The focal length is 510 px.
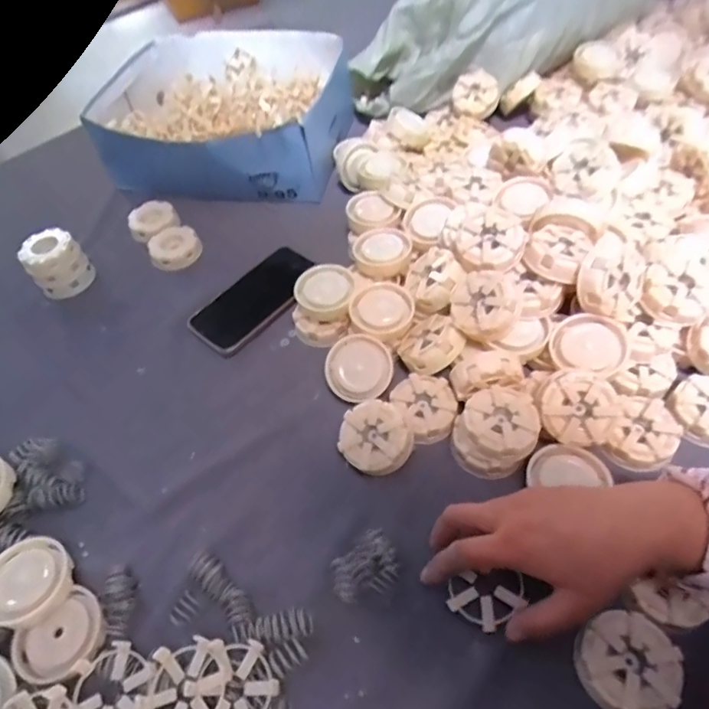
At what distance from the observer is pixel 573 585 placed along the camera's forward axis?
13.58 inches

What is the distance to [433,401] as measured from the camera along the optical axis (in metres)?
0.497

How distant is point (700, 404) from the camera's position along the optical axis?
465mm

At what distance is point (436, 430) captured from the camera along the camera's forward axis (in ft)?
1.592

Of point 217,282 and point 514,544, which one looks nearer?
point 514,544

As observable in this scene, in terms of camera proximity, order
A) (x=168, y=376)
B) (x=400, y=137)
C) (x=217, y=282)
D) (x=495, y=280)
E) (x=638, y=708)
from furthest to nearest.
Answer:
(x=400, y=137)
(x=217, y=282)
(x=168, y=376)
(x=495, y=280)
(x=638, y=708)

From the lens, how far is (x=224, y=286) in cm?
65.1

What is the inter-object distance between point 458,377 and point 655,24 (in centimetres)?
88.0

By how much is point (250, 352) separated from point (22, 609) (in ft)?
0.980

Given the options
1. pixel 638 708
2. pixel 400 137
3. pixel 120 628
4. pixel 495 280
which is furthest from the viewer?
pixel 400 137

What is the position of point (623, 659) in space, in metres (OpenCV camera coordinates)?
(0.187, 0.212, 0.357)

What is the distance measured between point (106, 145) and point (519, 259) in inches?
23.33

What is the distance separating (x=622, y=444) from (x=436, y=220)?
362 mm

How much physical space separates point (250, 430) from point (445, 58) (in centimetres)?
60.3

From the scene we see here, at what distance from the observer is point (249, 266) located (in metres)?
0.673

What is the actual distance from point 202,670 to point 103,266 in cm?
52.8

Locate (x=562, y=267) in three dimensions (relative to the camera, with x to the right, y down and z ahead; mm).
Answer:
(197, -82, 485)

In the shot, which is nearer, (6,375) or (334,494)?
(334,494)

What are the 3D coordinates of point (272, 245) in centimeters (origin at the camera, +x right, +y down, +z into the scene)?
(-10.9, -14.6, 68.5)

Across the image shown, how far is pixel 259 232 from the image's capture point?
27.54 inches

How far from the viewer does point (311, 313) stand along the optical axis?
22.13 inches

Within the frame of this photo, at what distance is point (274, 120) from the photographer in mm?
625

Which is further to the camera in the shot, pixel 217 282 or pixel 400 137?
pixel 400 137
